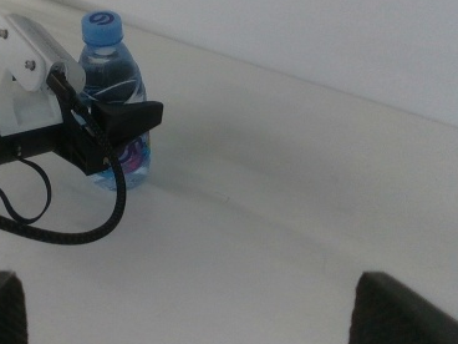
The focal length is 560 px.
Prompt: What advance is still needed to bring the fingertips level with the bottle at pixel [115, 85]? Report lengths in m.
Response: Approx. 0.336 m.

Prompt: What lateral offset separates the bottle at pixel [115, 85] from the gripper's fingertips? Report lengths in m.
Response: Close to 0.044 m left.

